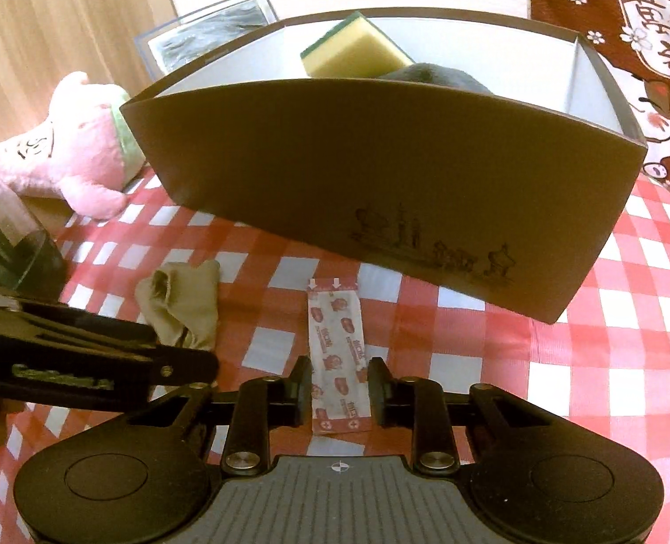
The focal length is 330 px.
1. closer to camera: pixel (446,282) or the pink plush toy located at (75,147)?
pixel (446,282)
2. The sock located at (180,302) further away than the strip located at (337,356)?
yes
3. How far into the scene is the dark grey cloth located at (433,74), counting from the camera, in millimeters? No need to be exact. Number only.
212
